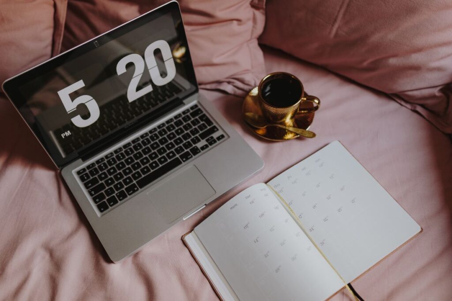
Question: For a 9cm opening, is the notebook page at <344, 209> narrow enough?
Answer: no

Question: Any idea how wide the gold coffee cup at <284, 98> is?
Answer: roughly 9.2cm

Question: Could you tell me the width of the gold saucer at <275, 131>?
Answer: roughly 12.7cm

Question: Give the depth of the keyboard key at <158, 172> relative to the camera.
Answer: roughly 84.9cm

